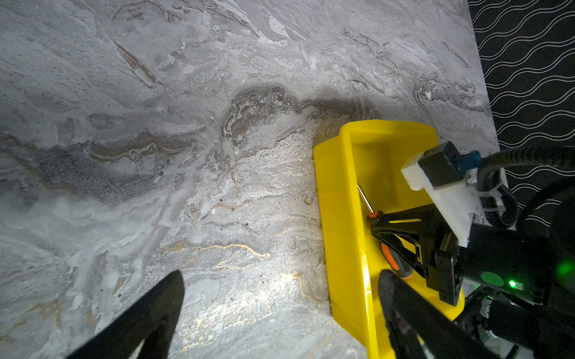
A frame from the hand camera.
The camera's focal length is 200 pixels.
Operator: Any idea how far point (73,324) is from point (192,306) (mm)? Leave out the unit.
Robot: 89
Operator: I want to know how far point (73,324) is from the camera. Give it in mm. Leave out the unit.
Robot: 164
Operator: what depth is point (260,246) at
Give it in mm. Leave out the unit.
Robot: 238
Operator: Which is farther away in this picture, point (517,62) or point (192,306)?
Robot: point (517,62)
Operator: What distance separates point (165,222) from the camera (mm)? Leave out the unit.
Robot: 200
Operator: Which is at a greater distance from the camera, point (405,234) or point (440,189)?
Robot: point (405,234)
